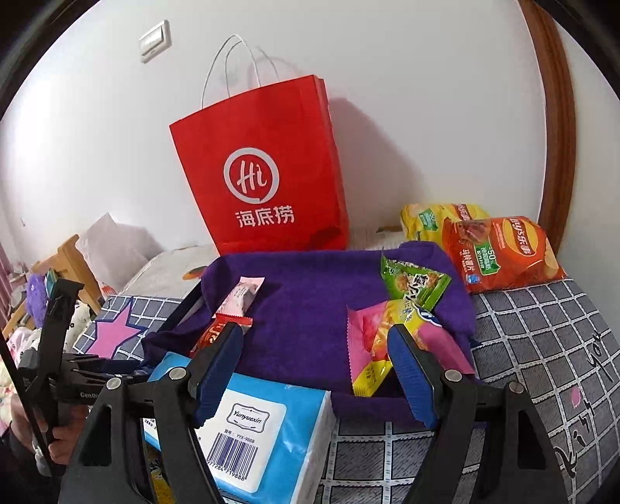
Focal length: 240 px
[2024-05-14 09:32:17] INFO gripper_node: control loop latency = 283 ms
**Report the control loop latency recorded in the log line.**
The control loop latency was 283 ms.

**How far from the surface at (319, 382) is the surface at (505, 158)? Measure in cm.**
49.3

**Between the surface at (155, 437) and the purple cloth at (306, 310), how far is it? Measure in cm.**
21.5

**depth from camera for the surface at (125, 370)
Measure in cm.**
20.4

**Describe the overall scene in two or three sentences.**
A purple cloth lies on a surface with a dark checked covering, with colourful snack packets and a blue-and-white package on and around it. A red paper shopping bag stands at the back against a white wall, and black gripper fingers reach in from the bottom of the view. A hand holding a black device is visible at the lower left.

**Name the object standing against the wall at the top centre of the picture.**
A red paper shopping bag

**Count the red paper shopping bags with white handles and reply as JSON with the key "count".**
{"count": 1}

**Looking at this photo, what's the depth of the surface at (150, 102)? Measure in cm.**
33.5

